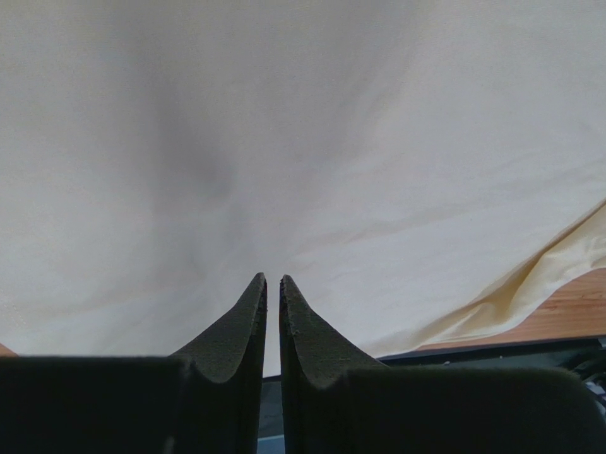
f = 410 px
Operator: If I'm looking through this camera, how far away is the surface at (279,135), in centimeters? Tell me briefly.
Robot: 16.5 cm from the camera.
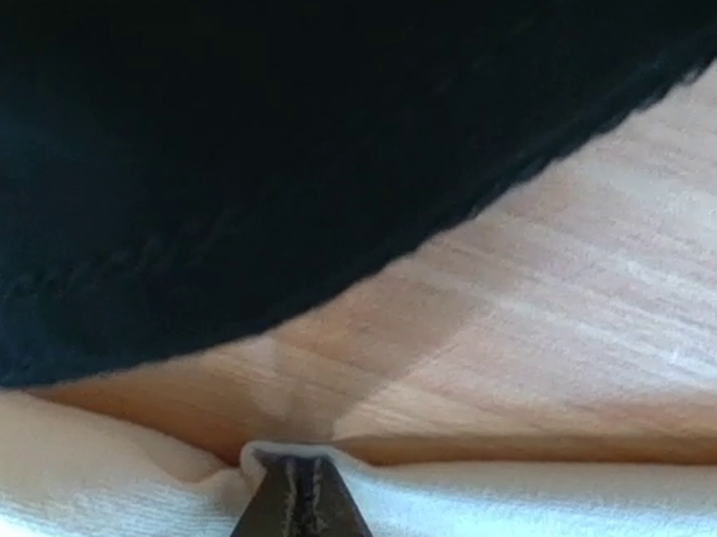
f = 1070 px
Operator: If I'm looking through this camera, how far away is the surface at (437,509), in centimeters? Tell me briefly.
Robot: 13.8 cm from the camera.
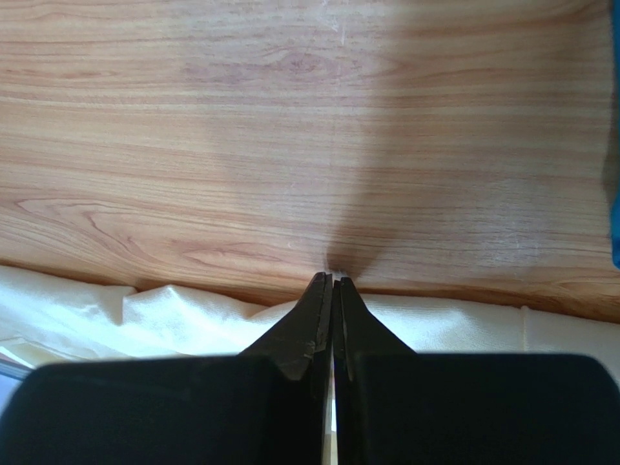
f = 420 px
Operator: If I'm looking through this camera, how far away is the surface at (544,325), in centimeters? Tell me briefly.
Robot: 12.5 cm from the camera.
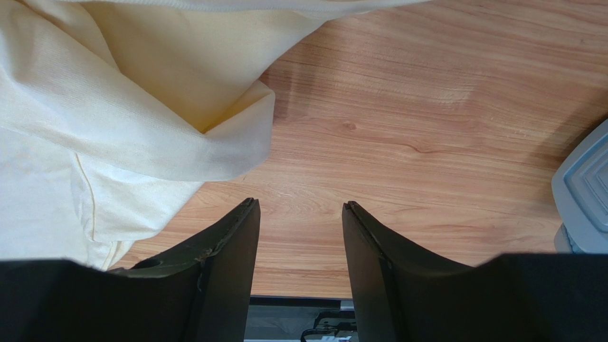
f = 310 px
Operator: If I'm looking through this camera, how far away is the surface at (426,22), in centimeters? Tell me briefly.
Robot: 15.7 cm from the camera.
